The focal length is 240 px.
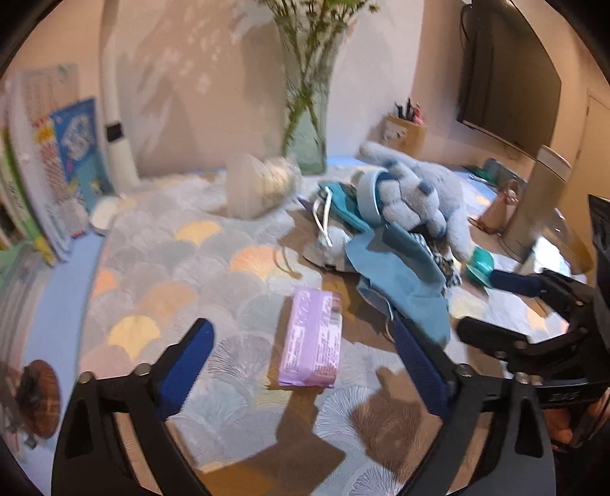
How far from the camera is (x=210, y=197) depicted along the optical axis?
317 millimetres

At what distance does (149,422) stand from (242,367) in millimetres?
119

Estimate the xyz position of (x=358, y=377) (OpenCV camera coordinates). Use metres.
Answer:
(0.042, 0.092, 0.155)

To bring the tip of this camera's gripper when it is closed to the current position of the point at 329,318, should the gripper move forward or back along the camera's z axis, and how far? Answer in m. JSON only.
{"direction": "forward", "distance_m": 0.041}

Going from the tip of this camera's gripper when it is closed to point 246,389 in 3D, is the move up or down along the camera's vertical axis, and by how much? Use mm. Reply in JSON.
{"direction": "down", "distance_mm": 60}

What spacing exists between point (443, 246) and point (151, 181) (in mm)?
439

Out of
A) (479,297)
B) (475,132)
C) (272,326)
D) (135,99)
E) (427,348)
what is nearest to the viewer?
(427,348)

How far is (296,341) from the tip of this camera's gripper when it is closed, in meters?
0.036

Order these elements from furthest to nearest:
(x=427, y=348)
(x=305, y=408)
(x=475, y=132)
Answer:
(x=475, y=132), (x=305, y=408), (x=427, y=348)

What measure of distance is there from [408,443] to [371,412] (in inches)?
1.60

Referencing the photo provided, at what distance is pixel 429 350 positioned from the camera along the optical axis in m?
0.075

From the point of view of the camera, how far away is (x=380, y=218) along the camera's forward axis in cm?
20.4

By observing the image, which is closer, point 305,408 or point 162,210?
point 305,408

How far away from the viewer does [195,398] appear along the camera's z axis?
0.131 m

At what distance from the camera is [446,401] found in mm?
54

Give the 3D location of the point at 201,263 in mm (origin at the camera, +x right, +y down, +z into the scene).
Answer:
(-103, 9, 225)

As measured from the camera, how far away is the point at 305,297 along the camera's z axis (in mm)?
184

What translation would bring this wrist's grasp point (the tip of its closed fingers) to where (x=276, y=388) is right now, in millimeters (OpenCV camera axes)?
(-18, 59, 16)

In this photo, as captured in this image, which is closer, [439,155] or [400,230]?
[400,230]

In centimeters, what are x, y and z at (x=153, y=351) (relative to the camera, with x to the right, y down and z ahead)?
(-12.0, 7.7, 15.0)

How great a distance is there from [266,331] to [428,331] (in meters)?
0.126

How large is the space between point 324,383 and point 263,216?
0.212 m

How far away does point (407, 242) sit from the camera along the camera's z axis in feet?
0.607

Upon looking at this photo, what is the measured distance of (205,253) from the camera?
0.236 meters

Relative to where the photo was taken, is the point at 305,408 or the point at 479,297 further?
the point at 479,297

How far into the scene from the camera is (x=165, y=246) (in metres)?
0.237

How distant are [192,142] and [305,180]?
0.227 m
